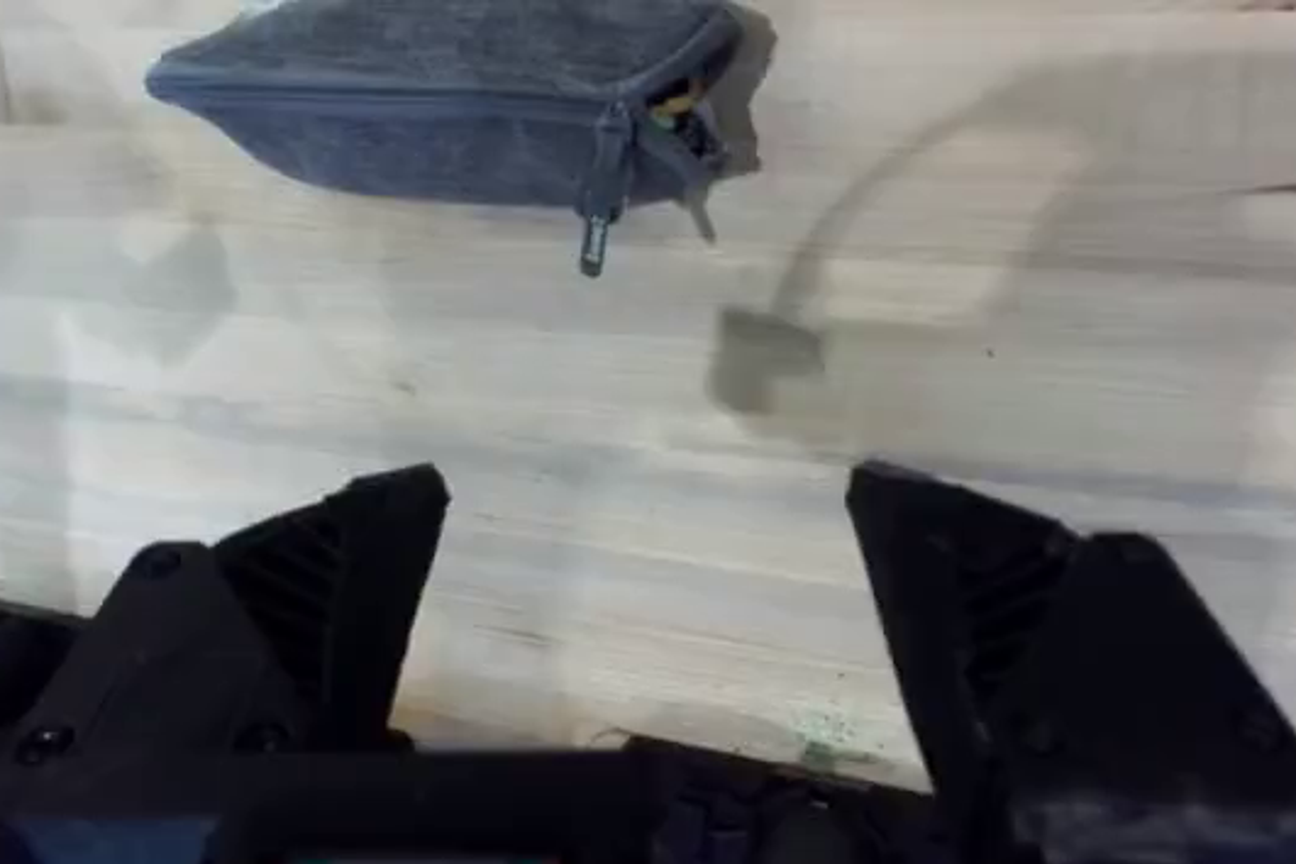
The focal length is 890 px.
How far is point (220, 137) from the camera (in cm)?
43.7
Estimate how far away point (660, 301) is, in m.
0.393
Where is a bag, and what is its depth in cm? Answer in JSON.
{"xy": [447, 98], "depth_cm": 31.2}
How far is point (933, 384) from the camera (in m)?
0.368
